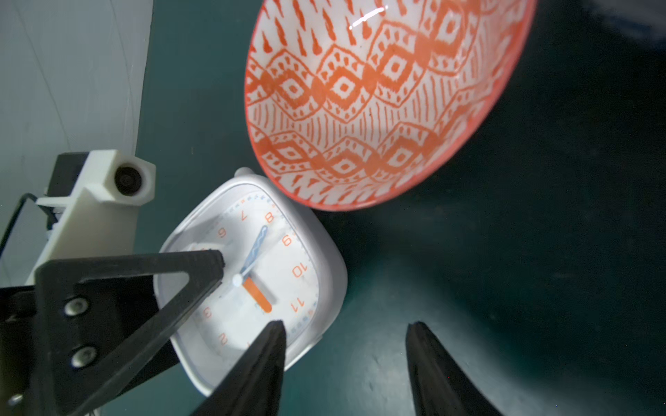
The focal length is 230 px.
**Question:** How much do the fingers need to go left or right to get in line with the alarm? (in centimetres) Just the number. Use signs: + is right.
**Answer:** -3.4

**Question:** Is the alarm still farther away than 7 cm along the line the tool tip is pointing?
**Answer:** Nope

